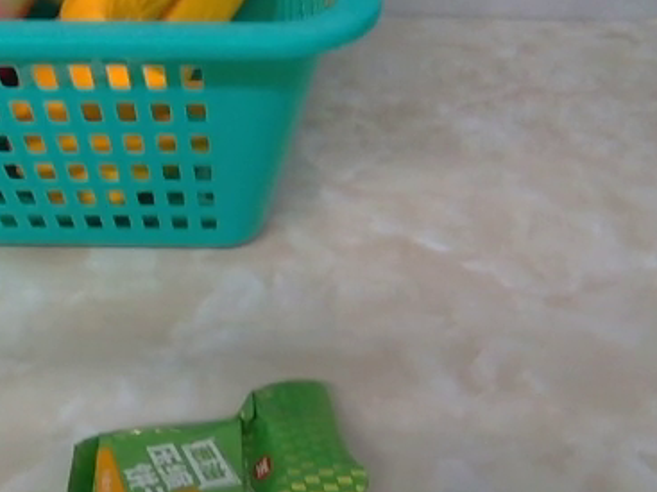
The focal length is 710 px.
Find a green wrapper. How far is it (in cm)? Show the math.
Pixel: (260, 489)
Edges: (68, 485), (365, 478)
Apparent span = sqrt((365 - 68)**2 + (485 - 478)**2) = 297 px
Actual span ~ 7.9 cm
Depth = focal length * actual span / apparent span = 710 * 7.9 / 297 = 18.9 cm
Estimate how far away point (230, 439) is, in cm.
19.3
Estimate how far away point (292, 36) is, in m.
0.18
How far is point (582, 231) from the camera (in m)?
0.29
